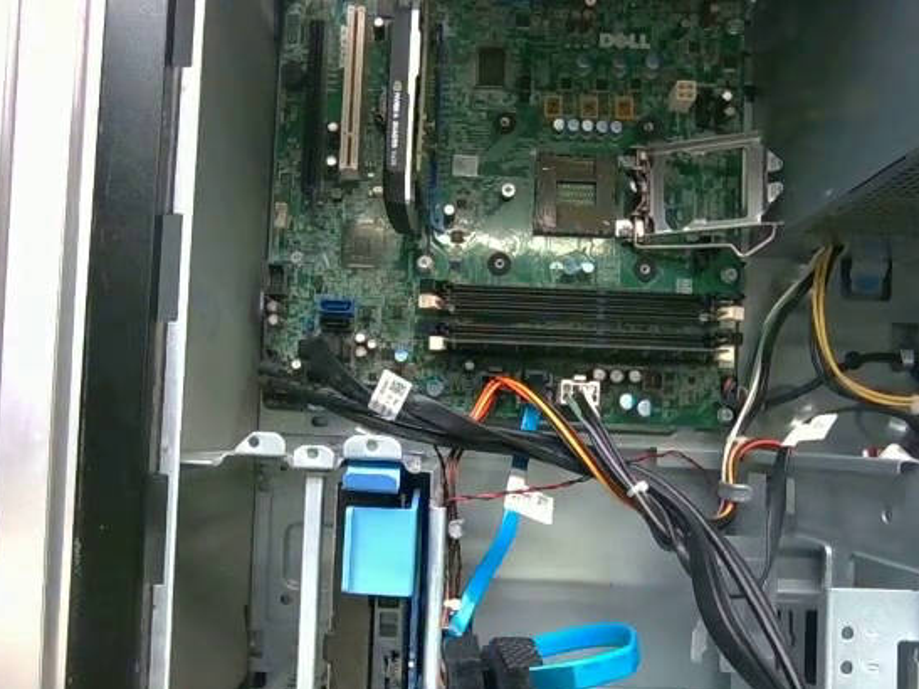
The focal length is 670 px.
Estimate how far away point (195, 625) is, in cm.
26.6
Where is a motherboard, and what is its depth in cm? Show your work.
Position in the image: (472, 143)
Endpoints: (273, 198), (742, 216)
Size in pixels = sqrt((742 - 273)**2 + (216 - 198)**2) = 469 px
True size ~ 23.9 cm
Distance = focal length * true size / size in pixels = 670 * 23.9 / 469 = 34.1 cm
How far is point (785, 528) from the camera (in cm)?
28.3
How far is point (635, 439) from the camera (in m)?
0.343
